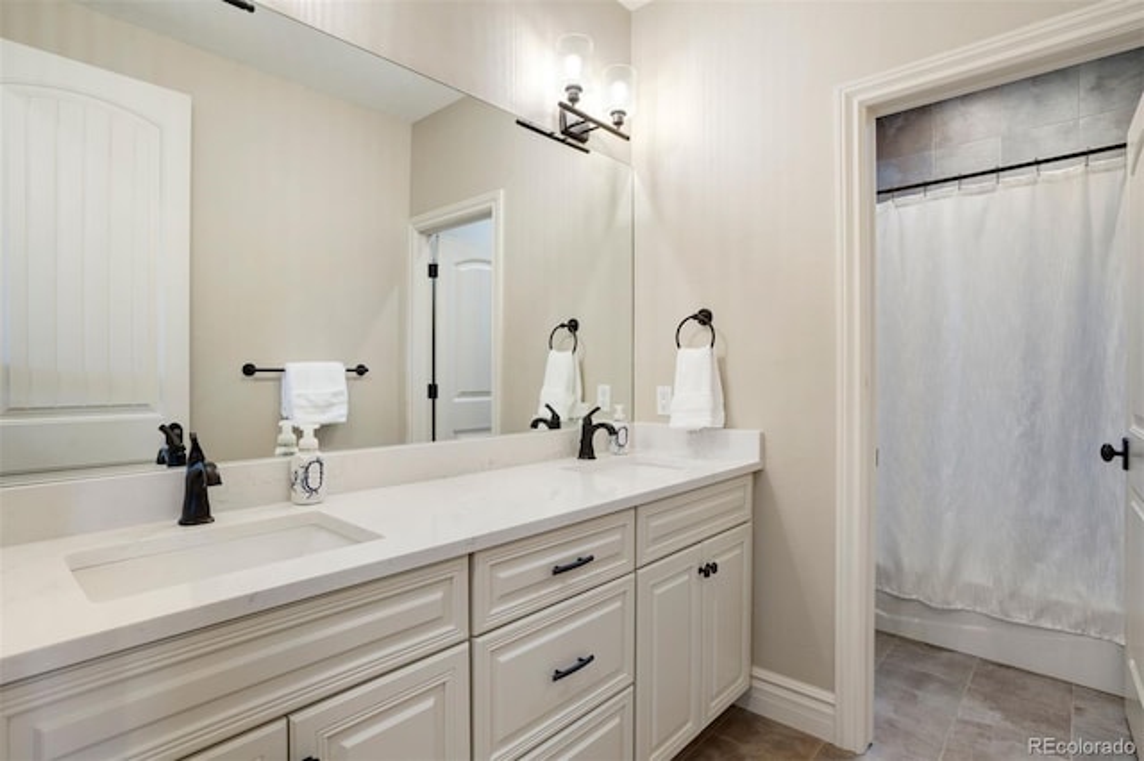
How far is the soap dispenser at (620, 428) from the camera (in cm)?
224.4
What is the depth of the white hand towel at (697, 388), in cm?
205.5
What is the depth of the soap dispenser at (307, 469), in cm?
135.4
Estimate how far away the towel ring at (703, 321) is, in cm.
213.1
